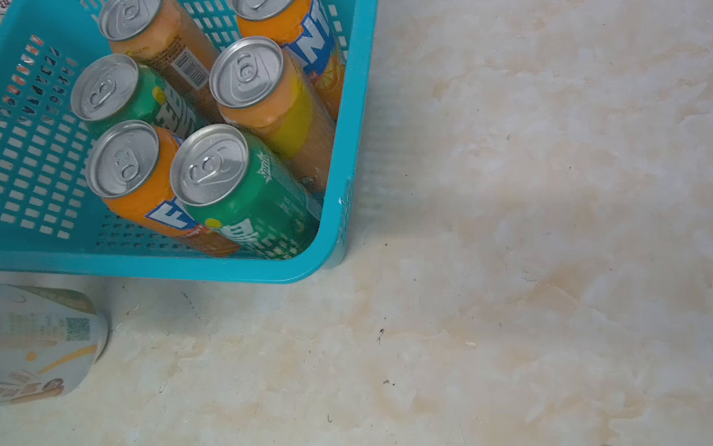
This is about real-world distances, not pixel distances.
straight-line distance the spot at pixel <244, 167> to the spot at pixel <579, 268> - 243 millimetres
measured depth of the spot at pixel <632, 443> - 221 millimetres
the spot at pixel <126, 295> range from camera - 395 millimetres
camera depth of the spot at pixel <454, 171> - 322 millimetres
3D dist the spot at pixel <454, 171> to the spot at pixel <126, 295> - 323 millimetres
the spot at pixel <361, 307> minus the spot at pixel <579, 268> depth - 49 millimetres
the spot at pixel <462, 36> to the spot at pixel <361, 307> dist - 257 millimetres
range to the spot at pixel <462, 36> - 363 millimetres
